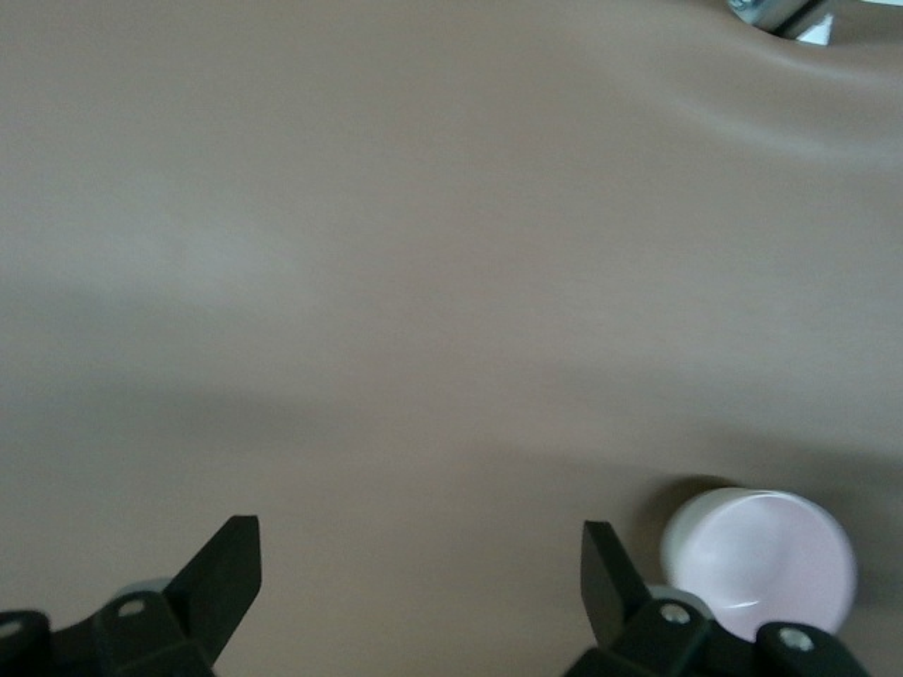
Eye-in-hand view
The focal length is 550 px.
How much space is there between your fingertips and the white bowl @ (680, 542)? Use centimeters. Number only.
28.9
